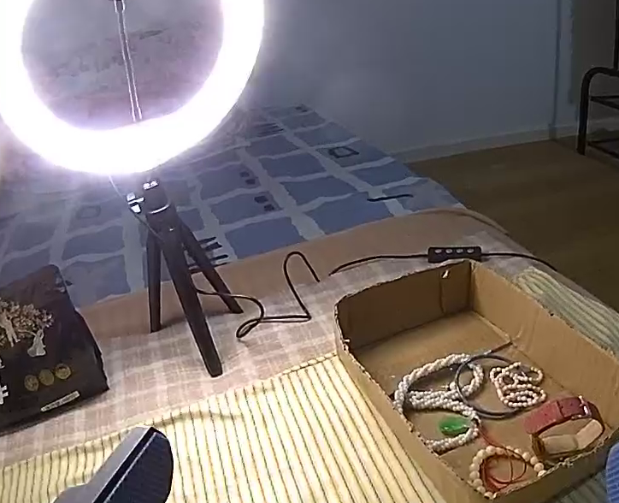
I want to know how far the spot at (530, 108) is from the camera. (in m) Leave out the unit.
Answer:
2.094
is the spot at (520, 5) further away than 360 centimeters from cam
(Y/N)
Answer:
N
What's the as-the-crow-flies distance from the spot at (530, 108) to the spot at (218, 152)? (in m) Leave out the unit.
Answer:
1.461
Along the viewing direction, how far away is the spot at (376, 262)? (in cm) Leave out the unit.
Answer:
69.4
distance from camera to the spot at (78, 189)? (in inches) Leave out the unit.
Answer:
47.2
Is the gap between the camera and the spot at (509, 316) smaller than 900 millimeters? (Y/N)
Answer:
Y
